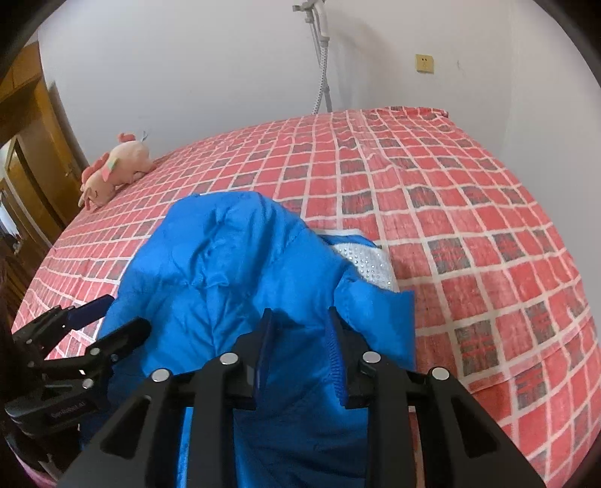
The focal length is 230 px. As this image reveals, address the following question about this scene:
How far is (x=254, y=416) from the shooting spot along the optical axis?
0.090m

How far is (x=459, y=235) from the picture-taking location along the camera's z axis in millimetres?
219

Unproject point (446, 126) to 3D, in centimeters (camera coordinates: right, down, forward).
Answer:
(38.2, -34.1, 44.8)

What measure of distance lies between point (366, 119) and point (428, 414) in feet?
2.086

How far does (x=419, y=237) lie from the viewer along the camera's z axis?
0.231 metres

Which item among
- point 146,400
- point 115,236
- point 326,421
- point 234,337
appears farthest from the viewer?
point 115,236

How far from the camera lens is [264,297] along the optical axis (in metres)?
0.128

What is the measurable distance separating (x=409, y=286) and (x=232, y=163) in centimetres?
43.4

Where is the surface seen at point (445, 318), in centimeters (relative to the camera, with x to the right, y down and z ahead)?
(12.5, 5.5, 16.7)

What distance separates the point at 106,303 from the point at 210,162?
443mm

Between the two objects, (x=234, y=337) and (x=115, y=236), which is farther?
(x=115, y=236)

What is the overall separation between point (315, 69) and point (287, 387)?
111.4 centimetres

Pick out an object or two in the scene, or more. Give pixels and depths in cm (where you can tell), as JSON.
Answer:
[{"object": "white sparkly panel", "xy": [368, 263], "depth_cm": 13.6}, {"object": "garment steamer pole", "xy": [321, 56]}, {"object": "jacket", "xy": [225, 270], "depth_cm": 12.9}, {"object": "wooden door", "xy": [34, 150]}]

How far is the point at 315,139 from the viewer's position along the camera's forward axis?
0.464 meters

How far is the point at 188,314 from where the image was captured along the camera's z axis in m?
0.122

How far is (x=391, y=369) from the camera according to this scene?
6.7 centimetres

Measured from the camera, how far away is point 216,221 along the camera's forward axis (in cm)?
15.3

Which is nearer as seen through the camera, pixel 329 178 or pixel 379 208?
pixel 379 208
